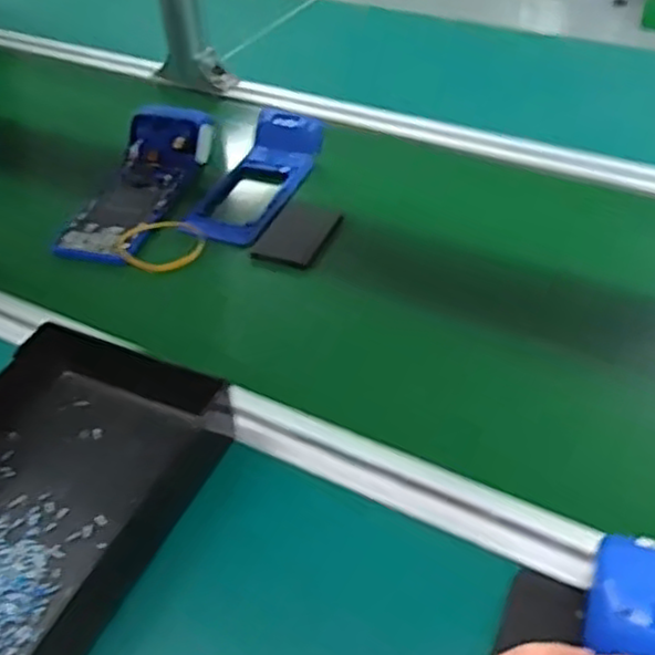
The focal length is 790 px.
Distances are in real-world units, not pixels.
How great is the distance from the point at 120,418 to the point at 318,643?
210mm

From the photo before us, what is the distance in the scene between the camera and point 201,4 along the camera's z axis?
0.961 meters

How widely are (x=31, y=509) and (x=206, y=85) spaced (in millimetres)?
674

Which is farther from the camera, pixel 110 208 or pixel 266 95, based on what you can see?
pixel 266 95

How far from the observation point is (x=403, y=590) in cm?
48.4

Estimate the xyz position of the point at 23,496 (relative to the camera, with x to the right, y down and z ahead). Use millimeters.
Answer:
(-200, 111, 528)

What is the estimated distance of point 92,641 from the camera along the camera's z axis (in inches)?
17.55

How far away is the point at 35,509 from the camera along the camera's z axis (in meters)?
0.521

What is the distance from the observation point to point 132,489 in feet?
1.686

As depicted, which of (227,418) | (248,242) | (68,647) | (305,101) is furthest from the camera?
(305,101)

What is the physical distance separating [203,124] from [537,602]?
0.590 m

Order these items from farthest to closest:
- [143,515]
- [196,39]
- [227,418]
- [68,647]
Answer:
[196,39]
[227,418]
[143,515]
[68,647]

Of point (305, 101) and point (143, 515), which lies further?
point (305, 101)

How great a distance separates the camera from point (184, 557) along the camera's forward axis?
48.3 cm

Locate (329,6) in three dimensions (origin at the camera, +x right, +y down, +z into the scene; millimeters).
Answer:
(2, -477, 1161)

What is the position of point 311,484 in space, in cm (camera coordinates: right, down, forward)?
(-1.0, 9.8, 50.0)

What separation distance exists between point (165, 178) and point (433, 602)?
517 millimetres

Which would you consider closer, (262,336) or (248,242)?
(248,242)

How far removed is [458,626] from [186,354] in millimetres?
620

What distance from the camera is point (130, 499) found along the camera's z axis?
51.4cm

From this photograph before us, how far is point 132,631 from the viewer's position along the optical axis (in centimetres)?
46.2

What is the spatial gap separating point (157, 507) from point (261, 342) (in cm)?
63.4

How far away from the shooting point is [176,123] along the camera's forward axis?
2.700 feet
